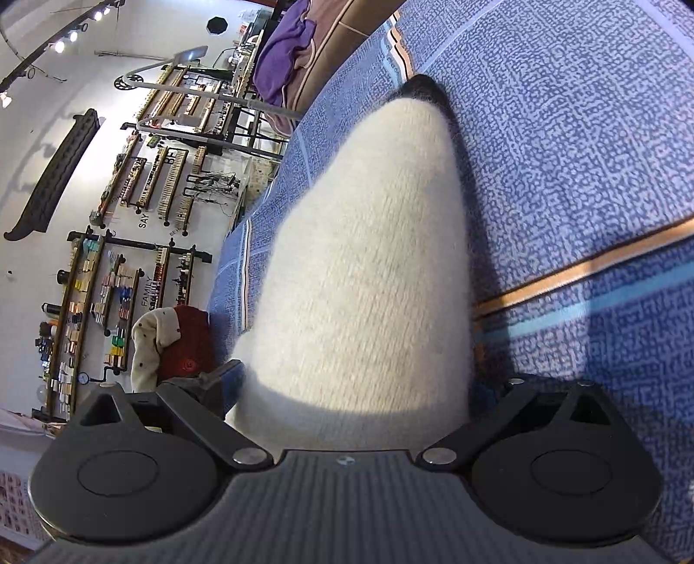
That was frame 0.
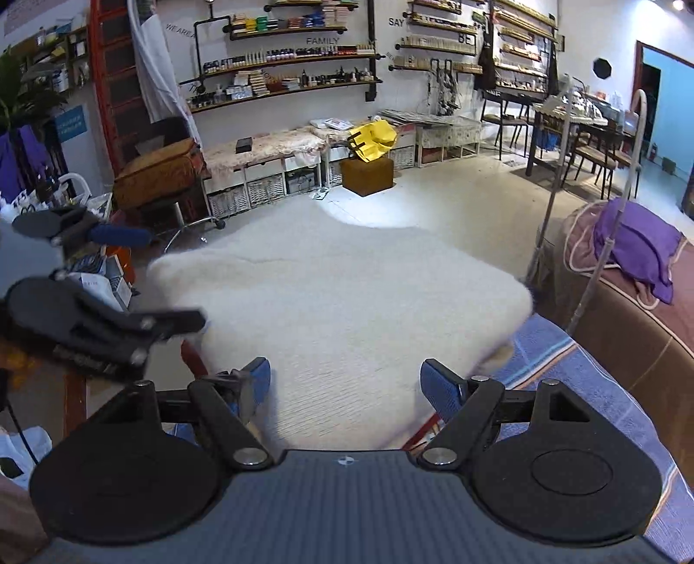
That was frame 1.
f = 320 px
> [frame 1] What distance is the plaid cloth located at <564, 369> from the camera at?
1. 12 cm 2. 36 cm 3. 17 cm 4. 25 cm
2.
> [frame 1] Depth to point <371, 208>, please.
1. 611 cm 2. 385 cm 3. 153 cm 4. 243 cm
4.
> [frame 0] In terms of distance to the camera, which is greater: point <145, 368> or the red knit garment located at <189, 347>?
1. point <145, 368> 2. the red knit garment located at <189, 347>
2.
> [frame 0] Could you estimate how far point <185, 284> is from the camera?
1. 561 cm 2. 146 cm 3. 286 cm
3.
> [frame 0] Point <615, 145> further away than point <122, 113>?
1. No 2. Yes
1.
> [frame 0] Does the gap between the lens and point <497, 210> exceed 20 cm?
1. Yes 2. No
2.
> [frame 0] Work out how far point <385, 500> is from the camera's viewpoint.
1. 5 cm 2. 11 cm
1.
